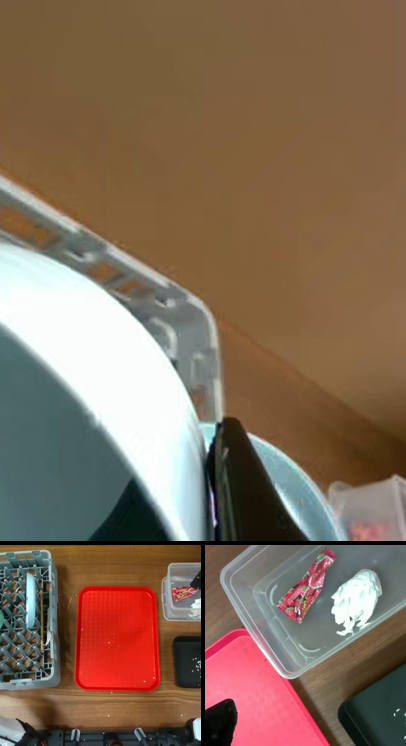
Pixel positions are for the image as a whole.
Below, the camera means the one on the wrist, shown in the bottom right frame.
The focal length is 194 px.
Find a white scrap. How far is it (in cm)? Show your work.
Pixel: (357, 597)
Endpoints: (336, 623), (377, 576)
Apparent size = √((377 - 336)² + (623 - 576)²) = 62 px
True size ≈ 10.3 cm
Depth = focal length · true size / apparent size = 194 · 10.3 / 62 = 32.2 cm
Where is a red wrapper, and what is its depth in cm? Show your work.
Pixel: (307, 585)
Endpoints: (286, 615), (336, 557)
Apparent size = √((336 - 286)² + (615 - 557)²) = 77 px
True size ≈ 13.5 cm
Depth = focal length · true size / apparent size = 194 · 13.5 / 77 = 34.0 cm
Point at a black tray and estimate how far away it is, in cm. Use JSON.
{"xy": [378, 710], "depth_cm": 33.9}
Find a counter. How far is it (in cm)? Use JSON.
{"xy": [318, 683], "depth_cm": 35.6}
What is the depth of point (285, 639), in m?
0.359
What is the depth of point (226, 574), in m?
0.267
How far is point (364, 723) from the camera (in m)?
0.342
